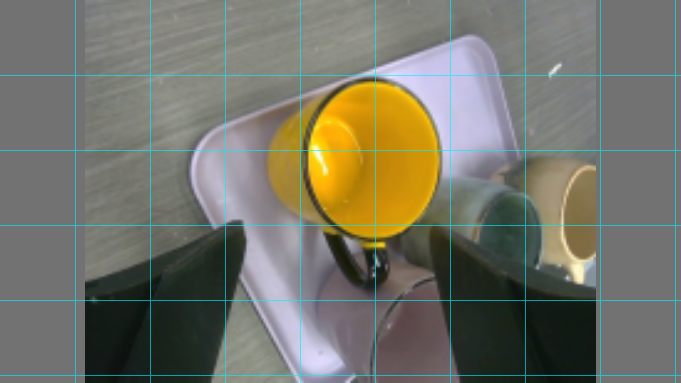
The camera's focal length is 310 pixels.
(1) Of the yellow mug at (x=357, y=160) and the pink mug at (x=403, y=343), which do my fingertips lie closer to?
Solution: the yellow mug
